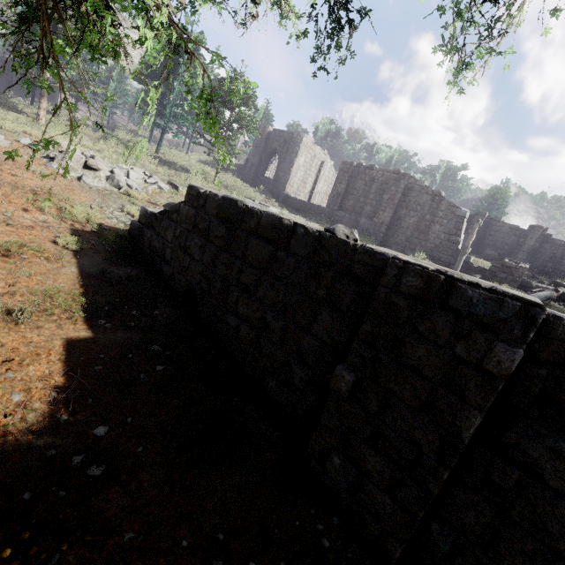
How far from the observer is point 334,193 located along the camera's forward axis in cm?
2594

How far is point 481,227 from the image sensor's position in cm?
2672

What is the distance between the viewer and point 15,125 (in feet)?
38.6

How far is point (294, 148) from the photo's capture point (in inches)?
1096

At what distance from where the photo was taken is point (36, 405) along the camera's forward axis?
3143mm

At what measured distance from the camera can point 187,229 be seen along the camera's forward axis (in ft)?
19.5

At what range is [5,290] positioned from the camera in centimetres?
420

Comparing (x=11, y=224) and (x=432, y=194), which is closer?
(x=11, y=224)

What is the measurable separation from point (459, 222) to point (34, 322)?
2321 cm

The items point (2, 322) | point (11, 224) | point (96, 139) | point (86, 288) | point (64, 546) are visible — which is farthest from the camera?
point (96, 139)

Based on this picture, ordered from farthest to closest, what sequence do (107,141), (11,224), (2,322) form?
(107,141) > (11,224) > (2,322)

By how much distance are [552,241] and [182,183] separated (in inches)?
1165

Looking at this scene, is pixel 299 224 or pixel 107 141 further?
pixel 107 141

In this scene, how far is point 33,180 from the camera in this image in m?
7.73

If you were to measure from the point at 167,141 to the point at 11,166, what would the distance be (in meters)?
43.8

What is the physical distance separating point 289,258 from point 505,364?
2803 mm

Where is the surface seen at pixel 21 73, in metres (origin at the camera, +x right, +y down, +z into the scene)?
(-14.74, -11.80, 15.96)

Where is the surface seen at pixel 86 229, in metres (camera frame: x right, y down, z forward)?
(-4.92, -1.32, 7.11)

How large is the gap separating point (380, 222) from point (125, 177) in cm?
1844

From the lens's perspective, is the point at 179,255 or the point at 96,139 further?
the point at 96,139

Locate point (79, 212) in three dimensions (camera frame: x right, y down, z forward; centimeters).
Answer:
(-521, -181, 727)

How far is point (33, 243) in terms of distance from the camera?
548cm

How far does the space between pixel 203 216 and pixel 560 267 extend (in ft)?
100.0
